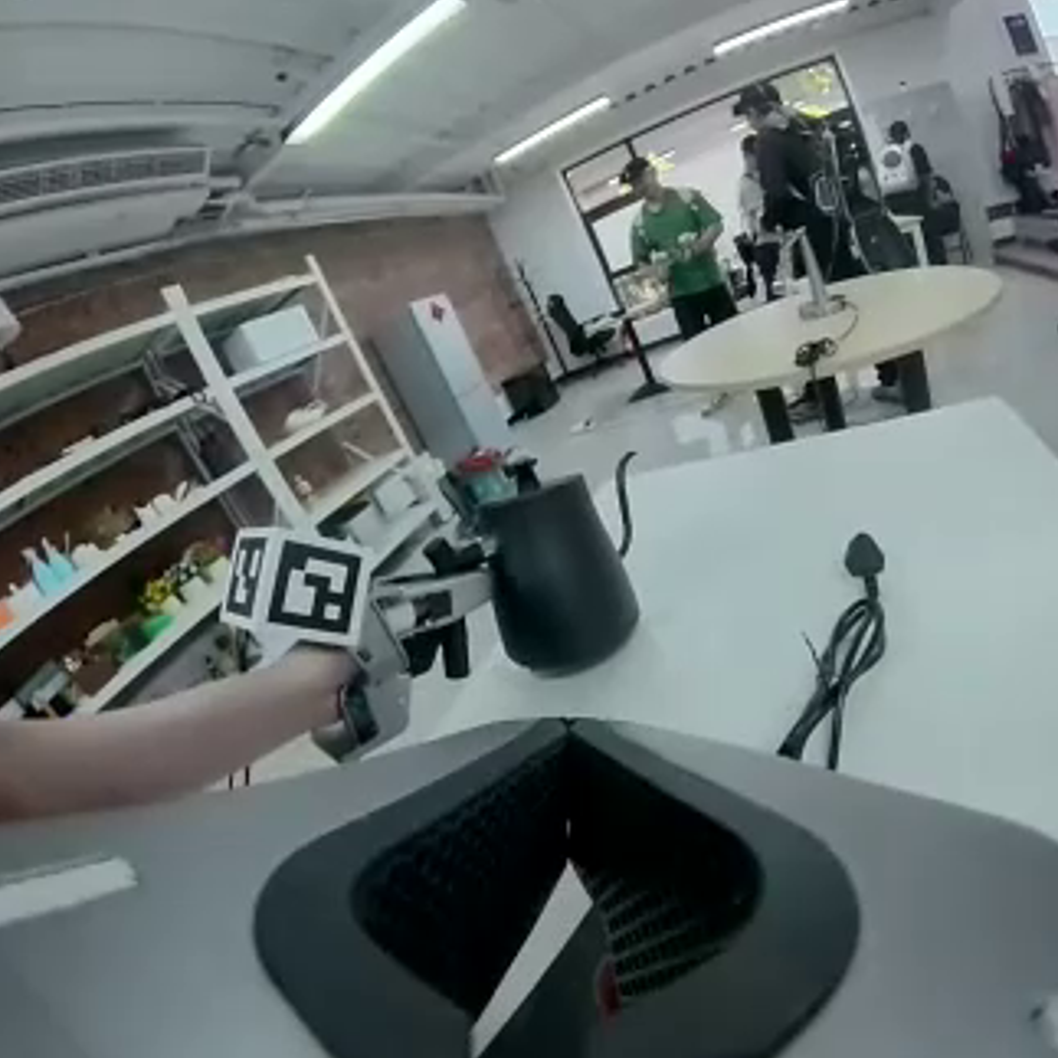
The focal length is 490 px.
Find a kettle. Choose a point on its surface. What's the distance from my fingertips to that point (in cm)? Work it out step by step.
Where the fingertips would meet: at (540, 709), depth ~ 10.7 cm
Kettle: at (561, 568), depth ~ 41.2 cm
Forward = object depth - fingertip depth = 41.2 - 10.7 = 30.5 cm
Right of the fingertips ~ -0.1 cm
Down from the fingertips ~ 2.5 cm
Distance = sqrt(forward**2 + right**2 + down**2) = sqrt(30.5**2 + (-0.1)**2 + 2.5**2) = 30.6 cm
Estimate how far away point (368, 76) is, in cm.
195.6
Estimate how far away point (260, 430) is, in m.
2.99
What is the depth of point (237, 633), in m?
2.25
